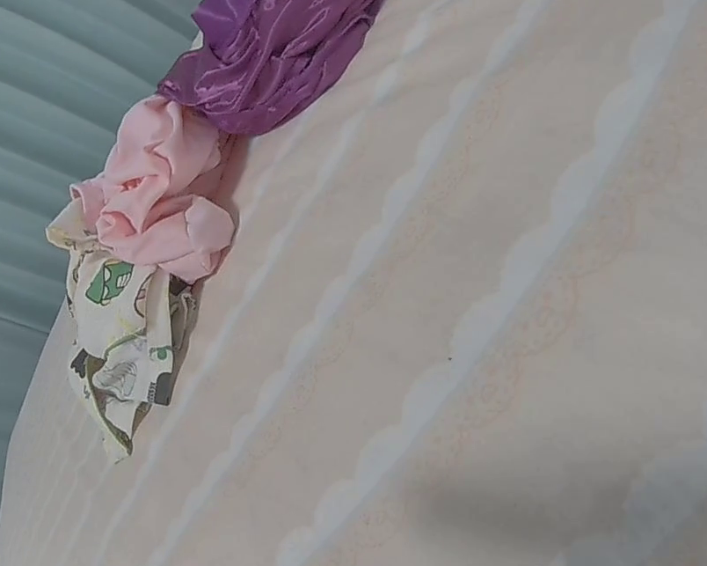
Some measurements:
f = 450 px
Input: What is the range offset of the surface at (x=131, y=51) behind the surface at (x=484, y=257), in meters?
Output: about 1.183m
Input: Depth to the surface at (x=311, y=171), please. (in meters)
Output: about 0.285m
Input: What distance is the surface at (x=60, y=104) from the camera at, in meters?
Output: about 1.291m
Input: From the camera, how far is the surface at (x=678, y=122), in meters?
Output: about 0.126m
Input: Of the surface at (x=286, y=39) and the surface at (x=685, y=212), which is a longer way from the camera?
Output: the surface at (x=286, y=39)
